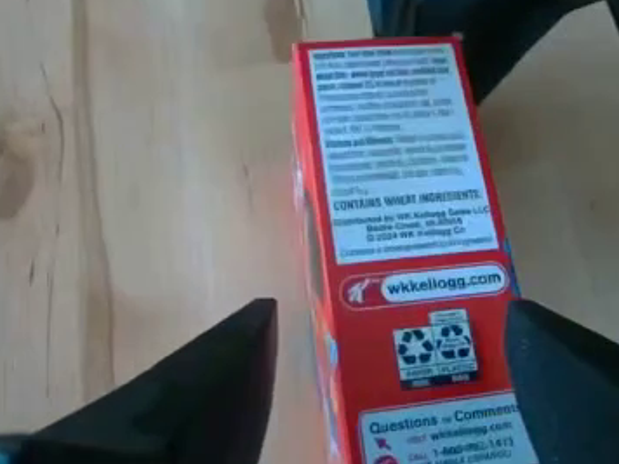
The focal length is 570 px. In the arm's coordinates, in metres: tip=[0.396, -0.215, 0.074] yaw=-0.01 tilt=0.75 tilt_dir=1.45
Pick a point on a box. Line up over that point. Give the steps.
Box: at (407, 270)
Spot straight below the gripper: (395, 333)
Offset right in the picture: about 0.003 m
Offset up in the picture: about 0.013 m
Picture right, in the arm's axes = (cos(yaw), sin(yaw)) = (cos(-0.01), sin(-0.01)) = (1.000, -0.010)
Picture up, in the arm's axes = (-sin(yaw), cos(yaw)) = (0.010, 1.000)
Move = offset right * picture right + offset up * picture up = 0.003 * (1.000, -0.010) + 0.013 * (0.010, 1.000) = (0.003, 0.013) m
Goal = tip + move = (0.396, -0.215) + (0.003, 0.013) = (0.399, -0.202) m
Distance to move = sqrt(0.003^2 + 0.013^2) = 0.013 m
Lined up already (within 0.02 m)? 0.013 < 0.02, so yes
